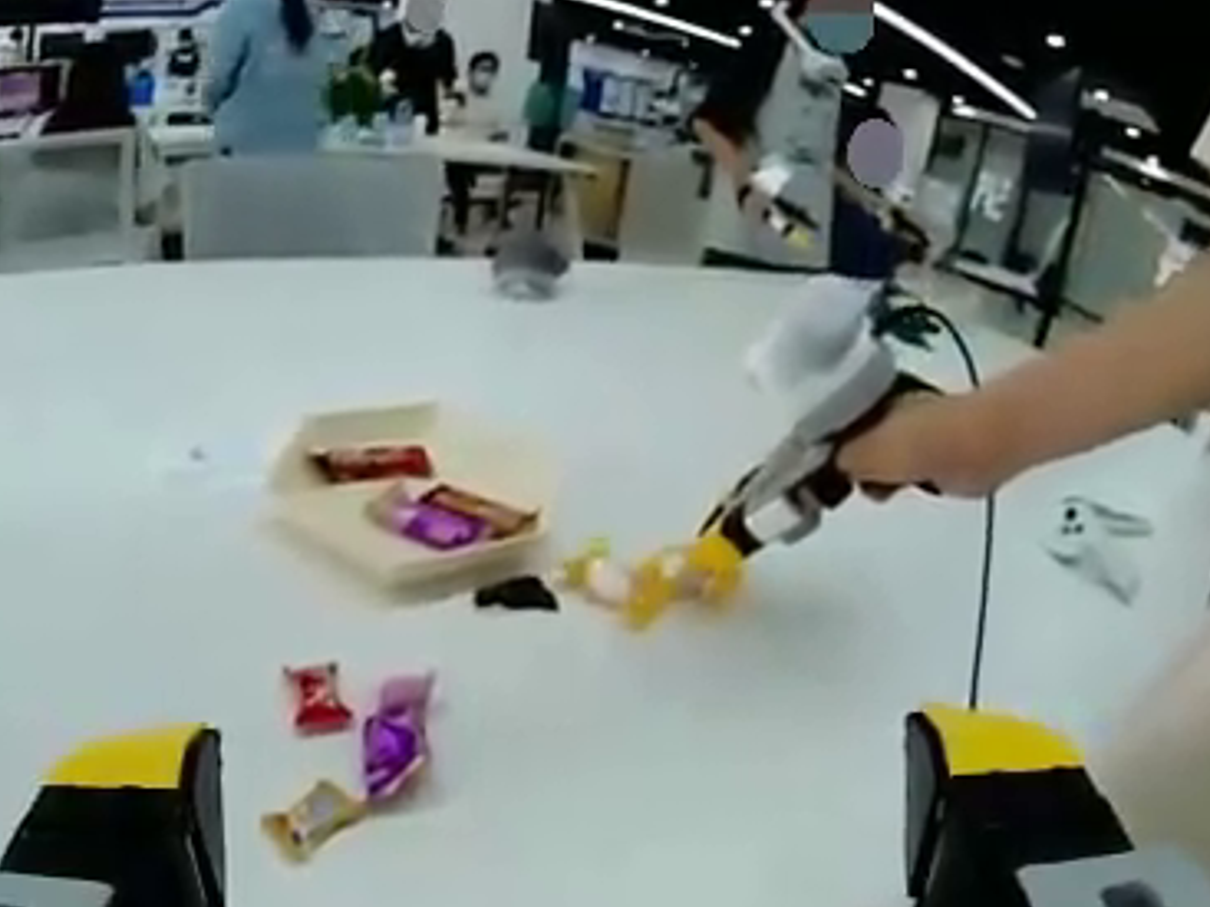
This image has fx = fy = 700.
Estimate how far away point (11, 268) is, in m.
1.44
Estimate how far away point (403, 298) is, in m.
0.95
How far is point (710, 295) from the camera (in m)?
1.26
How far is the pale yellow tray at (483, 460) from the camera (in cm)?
51.2
